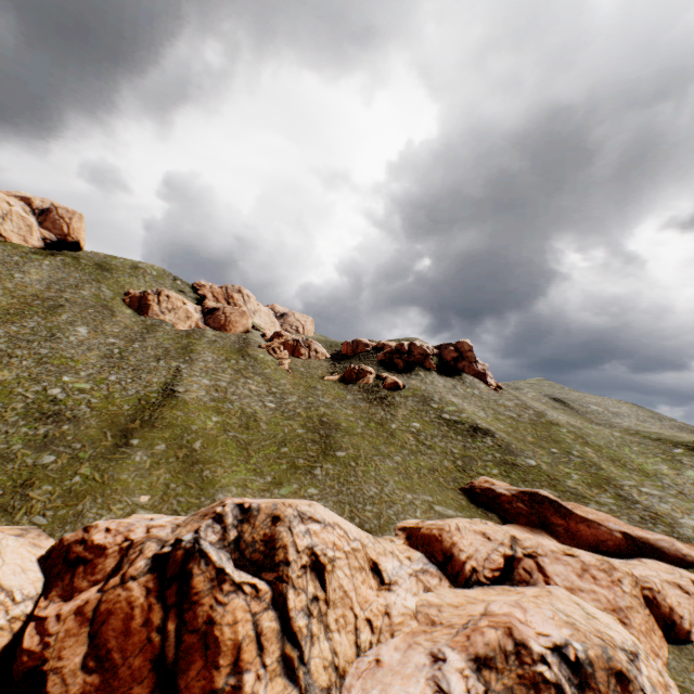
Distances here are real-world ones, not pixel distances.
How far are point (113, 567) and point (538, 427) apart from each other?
177 feet

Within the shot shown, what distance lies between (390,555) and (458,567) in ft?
15.1

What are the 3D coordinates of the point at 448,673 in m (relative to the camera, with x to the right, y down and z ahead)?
(4.27, 13.78, 14.62)

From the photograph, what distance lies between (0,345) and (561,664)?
62939 millimetres

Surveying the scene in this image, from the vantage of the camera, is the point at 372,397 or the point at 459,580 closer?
the point at 459,580

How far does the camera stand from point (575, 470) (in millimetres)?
41438

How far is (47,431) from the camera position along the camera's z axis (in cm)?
3400

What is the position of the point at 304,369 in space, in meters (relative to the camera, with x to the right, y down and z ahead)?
(-8.07, 4.19, 65.38)

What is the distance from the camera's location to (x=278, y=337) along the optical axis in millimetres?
74438

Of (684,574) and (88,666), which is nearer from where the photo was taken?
(88,666)

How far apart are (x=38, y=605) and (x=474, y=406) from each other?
180 ft

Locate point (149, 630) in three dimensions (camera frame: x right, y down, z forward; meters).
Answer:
(-8.75, 12.54, 15.34)

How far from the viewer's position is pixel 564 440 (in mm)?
49562

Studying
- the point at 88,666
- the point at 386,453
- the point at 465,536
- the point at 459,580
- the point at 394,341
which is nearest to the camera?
the point at 88,666

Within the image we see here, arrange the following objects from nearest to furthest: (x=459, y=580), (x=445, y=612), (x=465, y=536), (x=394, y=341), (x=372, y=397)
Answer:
1. (x=445, y=612)
2. (x=459, y=580)
3. (x=465, y=536)
4. (x=372, y=397)
5. (x=394, y=341)

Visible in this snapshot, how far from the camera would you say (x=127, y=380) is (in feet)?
151

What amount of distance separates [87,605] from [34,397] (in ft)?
106

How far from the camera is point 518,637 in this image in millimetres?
15570

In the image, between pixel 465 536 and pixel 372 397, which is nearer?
pixel 465 536

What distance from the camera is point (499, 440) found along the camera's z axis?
1802 inches

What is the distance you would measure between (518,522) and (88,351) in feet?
191

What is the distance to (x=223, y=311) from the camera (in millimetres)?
73750

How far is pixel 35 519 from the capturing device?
24344 millimetres
